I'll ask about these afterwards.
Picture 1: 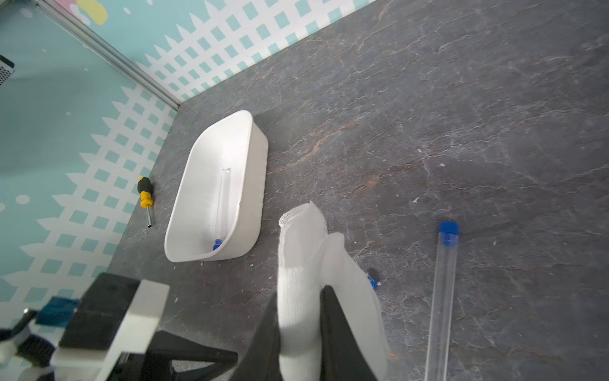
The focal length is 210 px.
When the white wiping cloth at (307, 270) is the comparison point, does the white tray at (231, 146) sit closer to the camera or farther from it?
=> Farther
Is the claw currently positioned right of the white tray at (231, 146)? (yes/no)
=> Yes
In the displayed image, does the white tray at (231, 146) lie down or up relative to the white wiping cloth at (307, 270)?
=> Up
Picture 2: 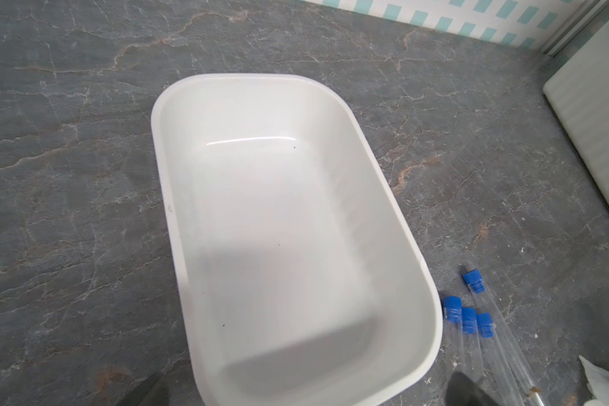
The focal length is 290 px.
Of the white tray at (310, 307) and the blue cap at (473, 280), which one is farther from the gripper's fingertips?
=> The blue cap
